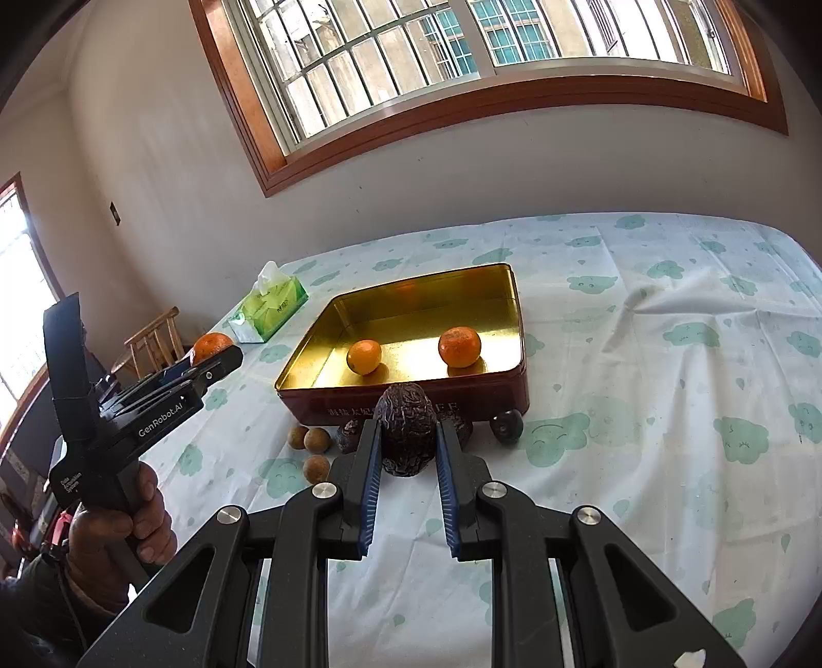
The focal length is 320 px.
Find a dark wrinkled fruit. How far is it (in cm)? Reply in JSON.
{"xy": [406, 416], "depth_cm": 11.4}
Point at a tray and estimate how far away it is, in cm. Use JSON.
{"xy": [406, 314], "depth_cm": 41.6}
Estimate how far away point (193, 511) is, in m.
0.26
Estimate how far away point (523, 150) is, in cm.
55.5
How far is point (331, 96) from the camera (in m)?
0.80
